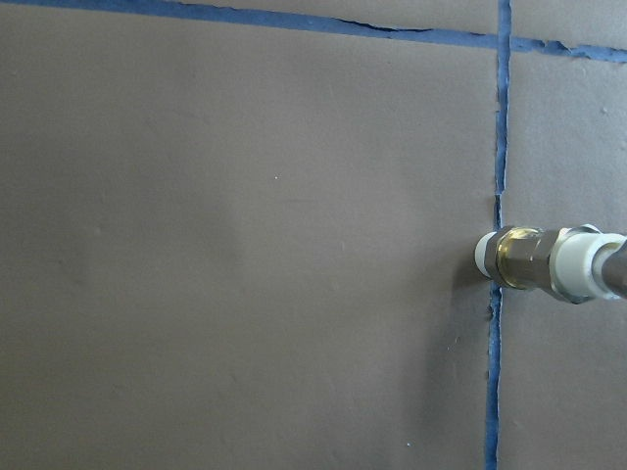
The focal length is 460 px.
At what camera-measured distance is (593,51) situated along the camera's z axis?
1.079 feet

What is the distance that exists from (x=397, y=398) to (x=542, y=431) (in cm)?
11.3

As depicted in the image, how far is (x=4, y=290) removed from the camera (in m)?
0.27

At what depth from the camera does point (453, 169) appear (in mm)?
312

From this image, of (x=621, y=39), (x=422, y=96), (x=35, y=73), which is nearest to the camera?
(x=35, y=73)

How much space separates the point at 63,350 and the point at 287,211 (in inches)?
6.26

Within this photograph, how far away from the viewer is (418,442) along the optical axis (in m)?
0.31

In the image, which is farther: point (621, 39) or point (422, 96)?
point (621, 39)

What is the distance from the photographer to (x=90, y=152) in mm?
274

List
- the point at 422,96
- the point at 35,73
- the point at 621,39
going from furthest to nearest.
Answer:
the point at 621,39
the point at 422,96
the point at 35,73

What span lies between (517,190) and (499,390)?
0.462 feet

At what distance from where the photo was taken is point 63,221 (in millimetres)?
271

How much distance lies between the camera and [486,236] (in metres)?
0.31

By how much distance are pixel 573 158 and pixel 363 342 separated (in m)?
0.20

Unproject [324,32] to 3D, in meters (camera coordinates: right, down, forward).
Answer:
(0.007, -0.133, 0.296)

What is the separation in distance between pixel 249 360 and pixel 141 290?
8.0cm

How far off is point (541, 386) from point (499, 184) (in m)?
0.15

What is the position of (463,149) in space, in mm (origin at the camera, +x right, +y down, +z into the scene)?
(103, -61, 313)

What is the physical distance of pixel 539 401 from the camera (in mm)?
325

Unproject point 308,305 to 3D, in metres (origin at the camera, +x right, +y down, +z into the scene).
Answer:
(-0.004, 0.044, 0.297)

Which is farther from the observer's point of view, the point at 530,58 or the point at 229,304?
the point at 530,58

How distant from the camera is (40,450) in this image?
0.27 meters

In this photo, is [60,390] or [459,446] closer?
[60,390]
